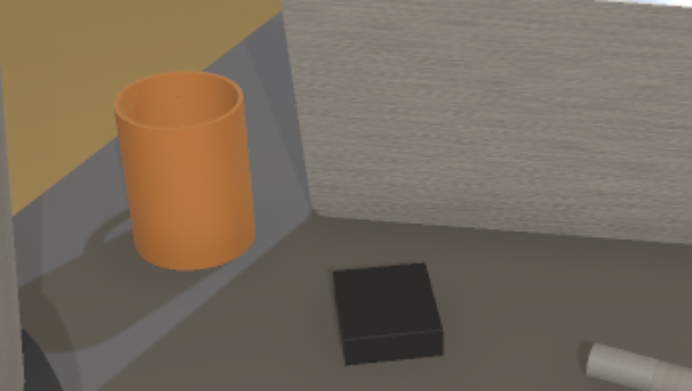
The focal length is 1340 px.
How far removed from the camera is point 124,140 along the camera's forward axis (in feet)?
2.984

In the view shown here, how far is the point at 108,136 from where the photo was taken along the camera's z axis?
244.5 centimetres

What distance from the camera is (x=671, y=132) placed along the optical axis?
869 millimetres

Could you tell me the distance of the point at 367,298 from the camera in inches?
34.25

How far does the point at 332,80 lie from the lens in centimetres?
89.4

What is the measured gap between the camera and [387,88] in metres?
0.890

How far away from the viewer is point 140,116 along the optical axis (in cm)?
95.5

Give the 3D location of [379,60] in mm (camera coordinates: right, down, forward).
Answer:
(22, -87, 873)

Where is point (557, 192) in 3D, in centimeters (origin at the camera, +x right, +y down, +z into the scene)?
(14.8, -0.2, 92.9)

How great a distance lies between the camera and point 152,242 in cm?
93.9
